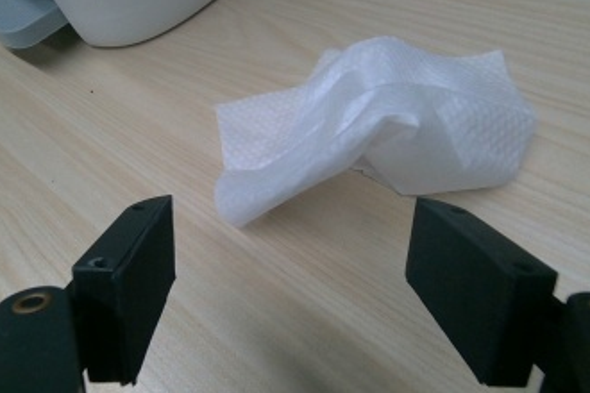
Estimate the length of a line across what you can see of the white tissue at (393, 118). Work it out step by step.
Physical size ≈ 13.3 cm
Edge pixels: (222, 145), (522, 98)
Size in the image = √((522 − 222)² + (145 − 98)²) = 304 px
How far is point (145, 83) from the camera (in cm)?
21.7
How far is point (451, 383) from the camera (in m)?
0.117
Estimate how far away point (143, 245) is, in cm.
7.8
